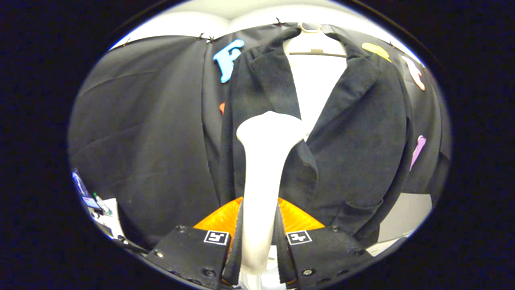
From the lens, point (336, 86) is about 6.2 inches away.
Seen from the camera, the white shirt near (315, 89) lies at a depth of 7.2 inches.
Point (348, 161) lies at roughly 7.0 inches from the camera.
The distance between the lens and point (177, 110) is 25.2 inches.
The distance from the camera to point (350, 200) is 6.8 inches.
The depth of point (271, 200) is 4.3 inches.
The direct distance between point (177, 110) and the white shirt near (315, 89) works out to 30.3 inches.
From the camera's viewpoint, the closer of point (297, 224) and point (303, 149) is point (297, 224).
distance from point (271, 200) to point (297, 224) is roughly 1.4 inches
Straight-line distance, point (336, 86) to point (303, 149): 5.1 inches.
